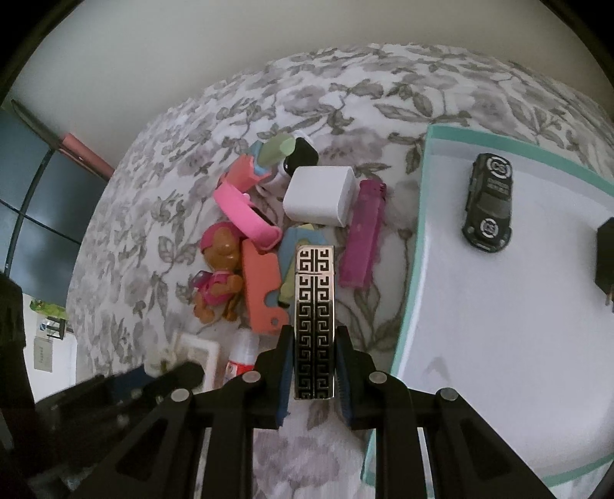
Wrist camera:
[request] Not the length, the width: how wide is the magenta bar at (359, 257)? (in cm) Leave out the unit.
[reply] 2.0
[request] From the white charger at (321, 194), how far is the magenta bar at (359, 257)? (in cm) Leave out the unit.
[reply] 4.9
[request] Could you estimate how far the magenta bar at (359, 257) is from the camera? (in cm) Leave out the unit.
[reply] 14.8
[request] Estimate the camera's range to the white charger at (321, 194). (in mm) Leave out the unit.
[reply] 152
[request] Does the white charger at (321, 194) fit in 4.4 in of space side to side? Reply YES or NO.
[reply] YES
